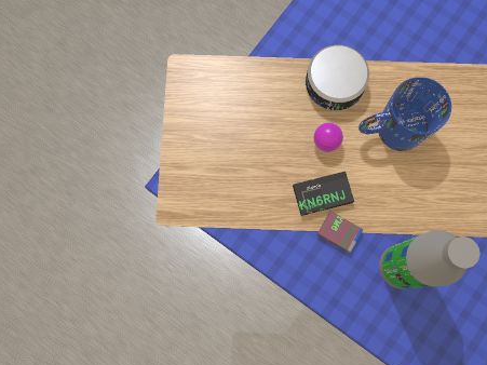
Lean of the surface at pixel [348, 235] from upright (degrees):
90
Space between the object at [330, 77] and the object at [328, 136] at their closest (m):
0.027
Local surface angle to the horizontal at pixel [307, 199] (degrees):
0
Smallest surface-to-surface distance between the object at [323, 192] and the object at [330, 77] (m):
0.091
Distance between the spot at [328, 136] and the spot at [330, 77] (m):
0.086
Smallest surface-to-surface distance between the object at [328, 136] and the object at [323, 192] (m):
0.030
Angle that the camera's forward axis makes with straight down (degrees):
15
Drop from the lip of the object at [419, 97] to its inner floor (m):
0.072
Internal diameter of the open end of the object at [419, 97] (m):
0.073
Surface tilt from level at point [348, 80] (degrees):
0
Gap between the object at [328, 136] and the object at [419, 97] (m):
0.021
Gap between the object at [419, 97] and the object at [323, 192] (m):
0.055
